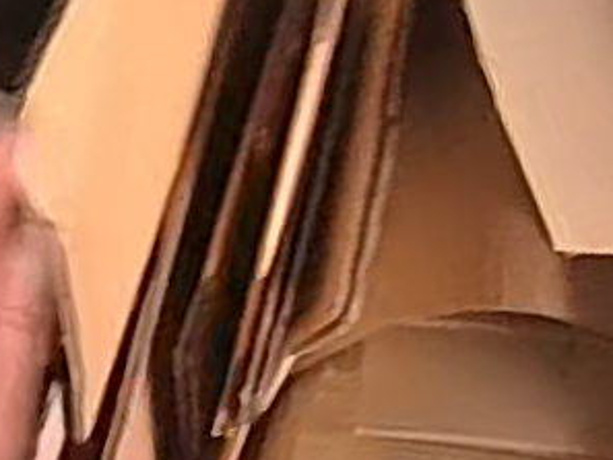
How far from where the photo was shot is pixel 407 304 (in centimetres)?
86.9

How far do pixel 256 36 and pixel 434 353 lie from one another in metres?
0.254

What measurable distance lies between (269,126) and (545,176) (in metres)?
0.187

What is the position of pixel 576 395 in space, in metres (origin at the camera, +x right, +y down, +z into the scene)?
(0.183, 0.112, 0.824)

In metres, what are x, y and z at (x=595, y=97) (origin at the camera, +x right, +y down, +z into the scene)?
(0.196, -0.089, 0.816)

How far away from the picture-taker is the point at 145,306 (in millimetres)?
757

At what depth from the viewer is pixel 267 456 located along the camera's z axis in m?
0.943

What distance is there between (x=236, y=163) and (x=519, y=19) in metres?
0.218

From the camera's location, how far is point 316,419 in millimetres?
903

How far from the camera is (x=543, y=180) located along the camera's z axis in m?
0.745

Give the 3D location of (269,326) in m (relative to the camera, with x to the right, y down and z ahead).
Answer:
(-0.023, 0.060, 0.762)

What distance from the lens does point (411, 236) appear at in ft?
2.836

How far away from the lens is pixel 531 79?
0.800 meters

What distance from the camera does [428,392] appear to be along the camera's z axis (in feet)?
2.859

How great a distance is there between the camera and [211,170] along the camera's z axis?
80.9cm

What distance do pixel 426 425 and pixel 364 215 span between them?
19.2cm

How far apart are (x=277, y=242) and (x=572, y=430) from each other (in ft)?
0.807

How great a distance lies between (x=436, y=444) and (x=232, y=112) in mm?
277
